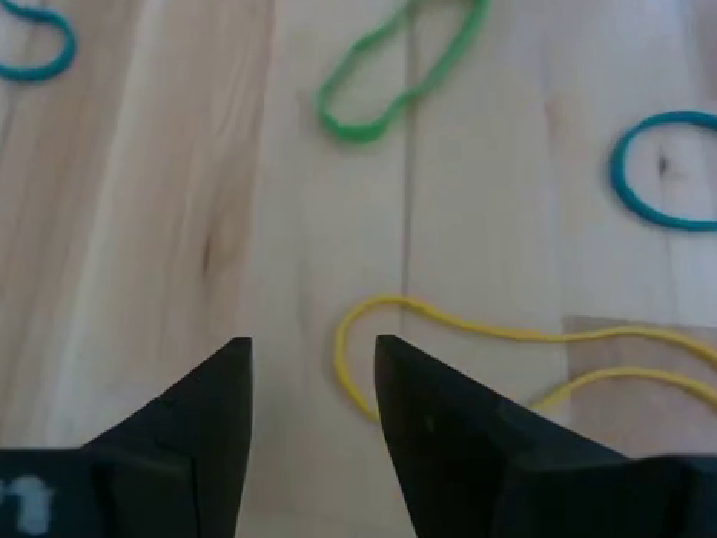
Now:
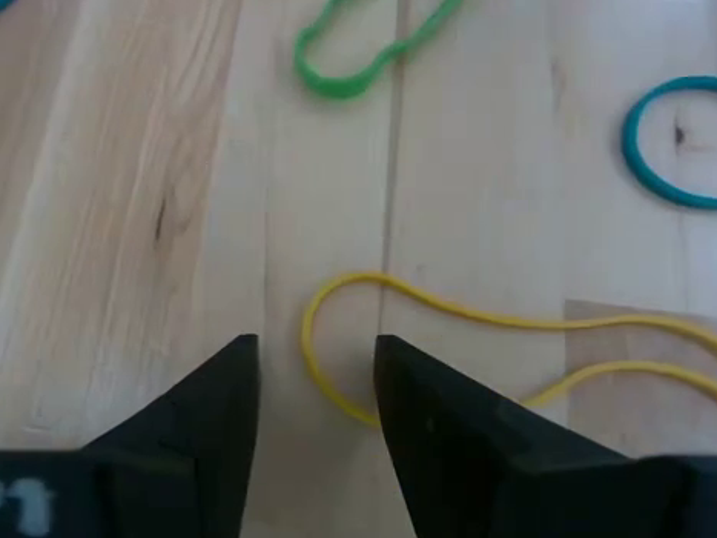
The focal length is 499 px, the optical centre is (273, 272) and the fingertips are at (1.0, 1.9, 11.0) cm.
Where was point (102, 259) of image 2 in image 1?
[158, 289]
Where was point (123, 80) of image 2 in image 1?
[169, 132]
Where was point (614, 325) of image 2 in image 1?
[610, 336]
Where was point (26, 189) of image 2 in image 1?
[89, 231]
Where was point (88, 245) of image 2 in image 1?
[145, 278]
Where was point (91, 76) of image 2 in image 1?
[141, 129]
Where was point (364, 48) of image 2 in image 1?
[379, 95]
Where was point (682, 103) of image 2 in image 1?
[665, 136]
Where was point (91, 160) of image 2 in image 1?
[144, 204]
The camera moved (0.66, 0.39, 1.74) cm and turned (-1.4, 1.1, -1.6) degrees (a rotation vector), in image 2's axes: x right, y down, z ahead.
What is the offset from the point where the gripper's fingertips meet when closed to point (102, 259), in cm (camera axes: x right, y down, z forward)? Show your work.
Same point in image 1: (158, 289)
Lens distortion: small
Corrected for the turn = (158, 289) rotated by (1.4, -1.1, 1.6) degrees = (148, 273)
Parallax in x = 148 - 102 = 46 px
Pixels from centre = 148 - 273 = -125 px
Depth = (focal length * move right - pixels from centre * move ahead) / parallax = (499 * 0.66 - (-125) * 1.74) / 46 = (329.34 - (-217.5)) / 46 = 546.84 / 46 = 11.9 cm
Right of the camera = (x - centre x) * depth / focal length = (102 - 273) * 11.9 / 499 = -4.1 cm
Down from the camera = (y - centre y) * depth / focal length = (259 - 272) * 11.9 / 499 = -0.3 cm
Offset = (right, down, depth) - fingertips = (-4.1, -0.3, 11.9) - (1.0, 1.9, 11.0) = (-5.1, -2.2, 0.9) cm
Between the fingers? no
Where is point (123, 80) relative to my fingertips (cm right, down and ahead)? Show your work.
Same point in image 1: (169, 132)
Lens distortion: small
Corrected for the turn = (169, 132) rotated by (1.4, -1.1, 1.6) degrees = (162, 115)
Parallax in x = 162 - 123 = 39 px
Pixels from centre = 162 - 273 = -111 px
Depth = (focal length * move right - pixels from centre * move ahead) / parallax = (499 * 0.66 - (-111) * 1.74) / 39 = (329.34 - (-193.14)) / 39 = 522.48 / 39 = 13.4 cm
Right of the camera = (x - centre x) * depth / focal length = (123 - 273) * 13.4 / 499 = -4.0 cm
Down from the camera = (y - centre y) * depth / focal length = (80 - 272) * 13.4 / 499 = -5.2 cm
Offset = (right, down, depth) - fingertips = (-4.0, -5.2, 13.4) - (1.0, 1.9, 11.0) = (-5.0, -7.1, 2.4) cm
Between the fingers? no
